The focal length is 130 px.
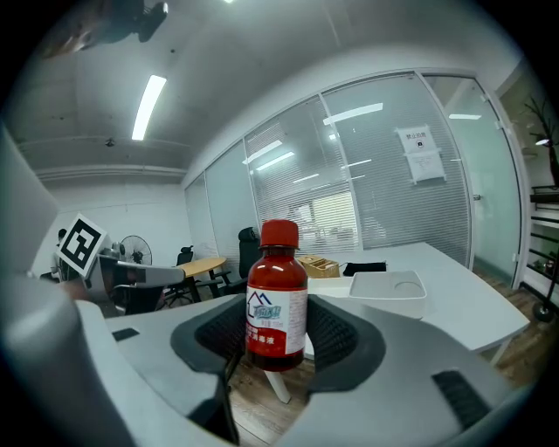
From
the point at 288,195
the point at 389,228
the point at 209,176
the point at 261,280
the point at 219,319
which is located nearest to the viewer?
the point at 219,319

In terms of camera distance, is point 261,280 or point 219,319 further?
point 261,280

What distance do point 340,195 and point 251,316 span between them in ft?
3.89

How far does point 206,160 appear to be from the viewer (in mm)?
1952

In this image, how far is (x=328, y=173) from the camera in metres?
1.10

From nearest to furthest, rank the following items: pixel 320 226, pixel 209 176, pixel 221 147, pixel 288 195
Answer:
pixel 320 226
pixel 288 195
pixel 221 147
pixel 209 176

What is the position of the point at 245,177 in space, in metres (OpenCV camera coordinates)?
(-0.423, -0.621, 1.574)

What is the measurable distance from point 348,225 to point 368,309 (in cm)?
115.5

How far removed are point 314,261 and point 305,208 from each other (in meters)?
0.63

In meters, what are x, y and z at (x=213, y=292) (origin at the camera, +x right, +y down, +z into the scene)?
(-0.587, 0.575, 1.042)

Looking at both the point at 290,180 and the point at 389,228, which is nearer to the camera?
the point at 389,228

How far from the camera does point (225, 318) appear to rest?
66 millimetres

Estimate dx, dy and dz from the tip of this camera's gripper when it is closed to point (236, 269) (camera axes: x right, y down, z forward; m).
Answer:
(-0.644, 0.578, 1.785)

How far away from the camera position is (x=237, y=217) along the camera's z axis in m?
1.73

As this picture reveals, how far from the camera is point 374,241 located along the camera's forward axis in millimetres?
969

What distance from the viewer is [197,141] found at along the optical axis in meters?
2.06

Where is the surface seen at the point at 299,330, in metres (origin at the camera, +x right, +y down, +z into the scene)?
(0.014, 0.073, 0.079)

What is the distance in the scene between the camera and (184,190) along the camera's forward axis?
253.8 cm

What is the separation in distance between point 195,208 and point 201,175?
0.66 m

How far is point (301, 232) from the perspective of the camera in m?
1.31

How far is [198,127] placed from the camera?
1.97m

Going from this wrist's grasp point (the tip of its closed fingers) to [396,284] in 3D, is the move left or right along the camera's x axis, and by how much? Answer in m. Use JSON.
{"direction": "right", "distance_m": 0.413}

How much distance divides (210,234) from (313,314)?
7.815 ft

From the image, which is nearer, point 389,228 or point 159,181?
point 389,228

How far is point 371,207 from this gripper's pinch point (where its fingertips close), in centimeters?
115.6

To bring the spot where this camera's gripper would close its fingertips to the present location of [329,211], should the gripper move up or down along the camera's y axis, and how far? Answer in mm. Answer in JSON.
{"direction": "up", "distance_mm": 193}

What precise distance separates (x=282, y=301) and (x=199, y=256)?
2999 millimetres
